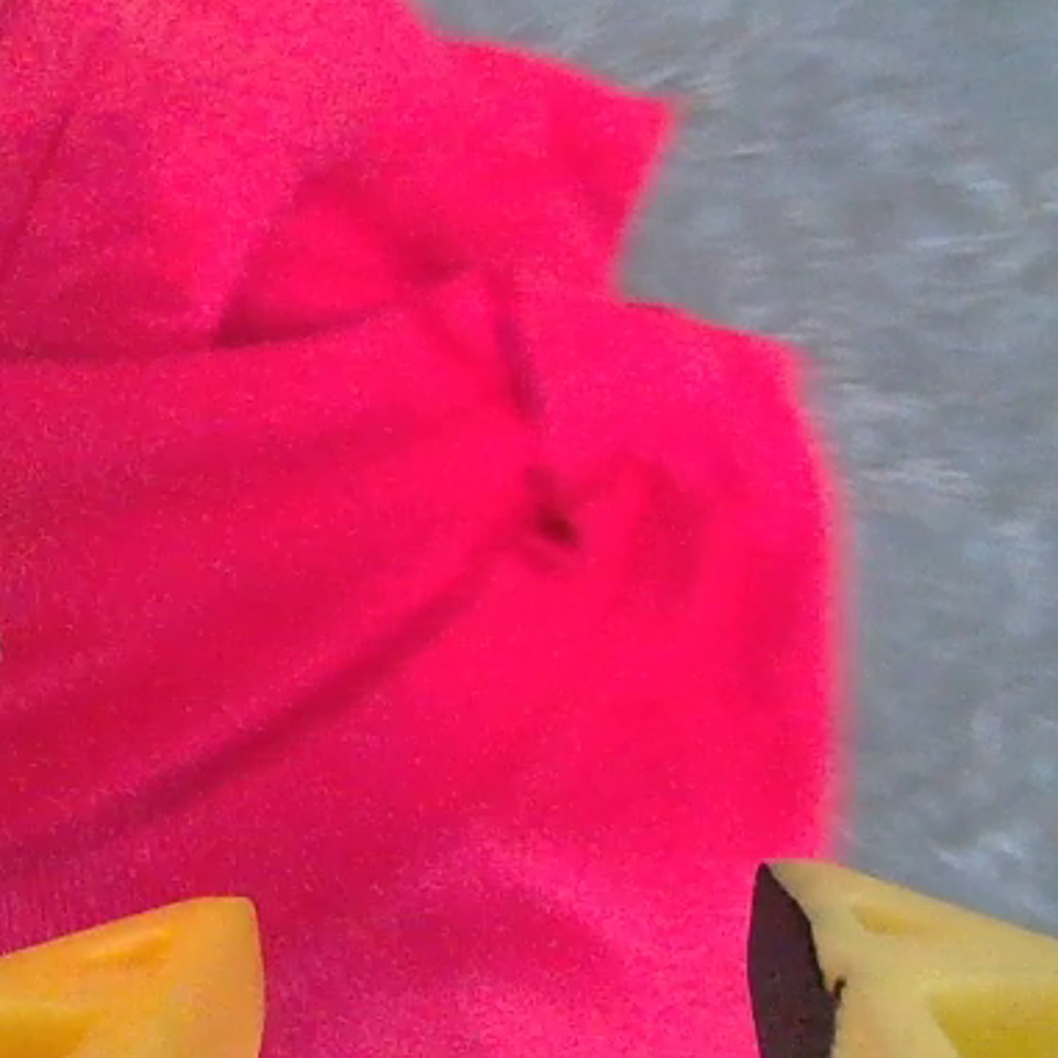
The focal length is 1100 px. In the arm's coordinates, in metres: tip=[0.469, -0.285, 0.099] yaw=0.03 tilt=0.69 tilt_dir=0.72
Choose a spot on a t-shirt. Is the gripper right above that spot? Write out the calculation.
T-shirt: at (312, 570)
Spot straight below the gripper: (267, 770)
Gap right in the picture ≈ 0.008 m
Gap up in the picture ≈ 0.026 m
Picture right, in the arm's axes = (cos(yaw), sin(yaw)) = (cos(0.03), sin(0.03)) = (1.000, 0.030)
Picture up, in the arm's axes = (-sin(yaw), cos(yaw)) = (-0.030, 1.000)
Move = gap right × picture right + gap up × picture up = 0.008 × (1.000, 0.030) + 0.026 × (-0.030, 1.000) = (0.007, 0.026) m
Goal = tip + move = (0.469, -0.285) + (0.007, 0.026) = (0.476, -0.259) m
Distance to move = √(0.007² + 0.026²) = 0.027 m
Lined up (within 0.02 m)? 0.027 ≥ 0.02, so no
